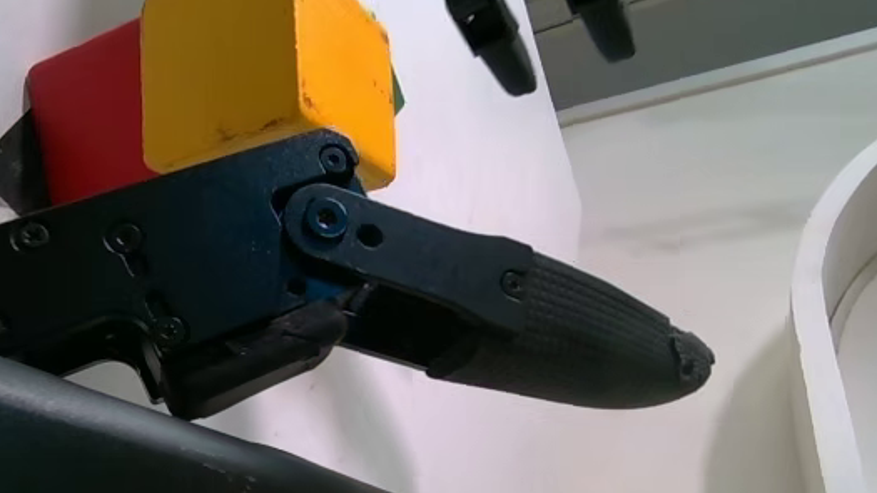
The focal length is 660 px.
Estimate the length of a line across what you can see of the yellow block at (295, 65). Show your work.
Real size ≈ 6.5 cm
Endpoints: (142, 65), (390, 65)
Apparent size = 390 - 142 = 248 px
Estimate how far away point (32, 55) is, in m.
0.191
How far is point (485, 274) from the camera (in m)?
0.093
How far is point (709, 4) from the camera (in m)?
1.018
